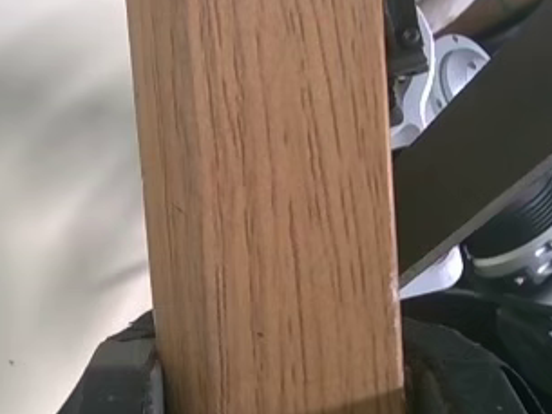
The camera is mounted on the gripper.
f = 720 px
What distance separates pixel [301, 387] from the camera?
7.7 centimeters

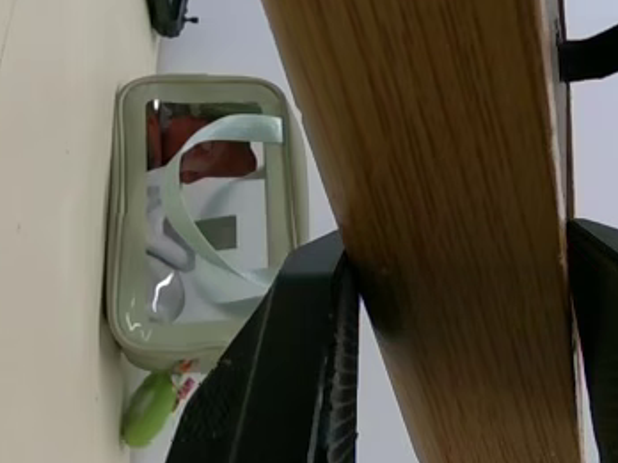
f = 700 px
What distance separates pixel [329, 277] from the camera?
8.0 centimeters

